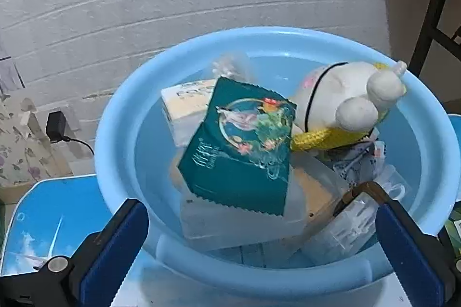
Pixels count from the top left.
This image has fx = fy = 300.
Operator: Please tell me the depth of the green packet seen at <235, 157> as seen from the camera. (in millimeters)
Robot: ~143 mm
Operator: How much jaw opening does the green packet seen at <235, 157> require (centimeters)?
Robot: ~5 cm
